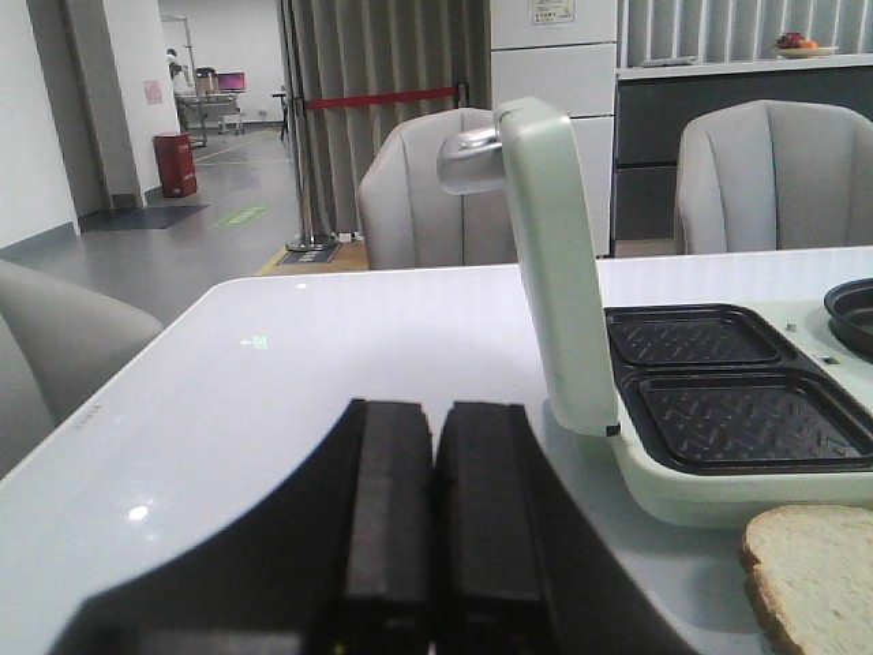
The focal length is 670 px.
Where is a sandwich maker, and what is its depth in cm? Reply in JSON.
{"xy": [726, 426], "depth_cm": 40.4}
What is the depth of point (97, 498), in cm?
46.8
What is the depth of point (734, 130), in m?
1.340
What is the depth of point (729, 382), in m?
0.453
